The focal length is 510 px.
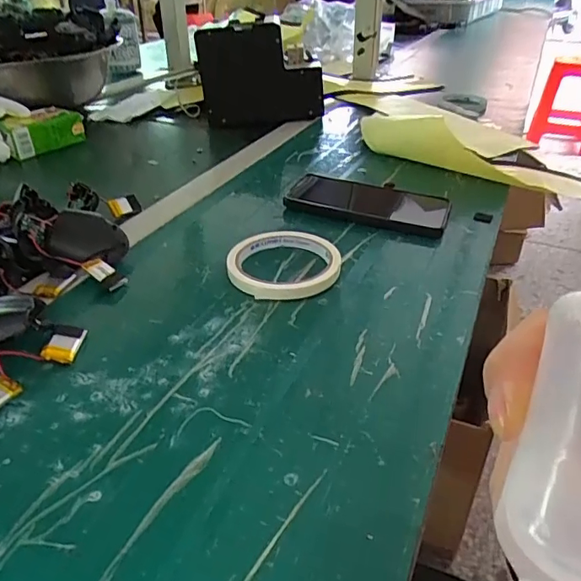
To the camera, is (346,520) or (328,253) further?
(328,253)

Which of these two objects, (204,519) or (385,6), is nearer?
(204,519)

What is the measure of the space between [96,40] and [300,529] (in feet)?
2.843

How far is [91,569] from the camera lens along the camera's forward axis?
234 millimetres

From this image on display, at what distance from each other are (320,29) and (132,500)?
1451mm

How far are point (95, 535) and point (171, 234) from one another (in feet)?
0.976

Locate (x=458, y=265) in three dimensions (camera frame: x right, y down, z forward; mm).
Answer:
(150, -23, 456)

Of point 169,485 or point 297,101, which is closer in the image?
point 169,485

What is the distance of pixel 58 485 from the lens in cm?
27.0

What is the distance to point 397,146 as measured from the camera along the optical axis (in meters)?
0.678

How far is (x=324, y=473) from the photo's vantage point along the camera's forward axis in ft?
0.912

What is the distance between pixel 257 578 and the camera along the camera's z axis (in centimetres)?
23.2

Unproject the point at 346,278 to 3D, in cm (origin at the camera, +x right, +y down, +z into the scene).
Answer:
(4.8, -1.0, 43.7)

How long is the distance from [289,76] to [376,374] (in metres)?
0.593

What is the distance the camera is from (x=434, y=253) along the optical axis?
48.1cm

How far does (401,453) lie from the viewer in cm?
28.7

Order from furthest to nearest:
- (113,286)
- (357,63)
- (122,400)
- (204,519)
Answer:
(357,63), (113,286), (122,400), (204,519)

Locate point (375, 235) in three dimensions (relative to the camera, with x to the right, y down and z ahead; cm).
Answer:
(8.3, -5.4, 50.0)

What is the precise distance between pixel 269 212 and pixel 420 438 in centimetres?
30.4

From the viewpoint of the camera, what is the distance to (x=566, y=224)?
231.8cm

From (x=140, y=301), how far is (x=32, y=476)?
163mm

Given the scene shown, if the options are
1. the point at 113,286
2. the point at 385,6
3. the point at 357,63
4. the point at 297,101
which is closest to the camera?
the point at 113,286

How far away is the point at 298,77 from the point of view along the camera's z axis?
2.588ft
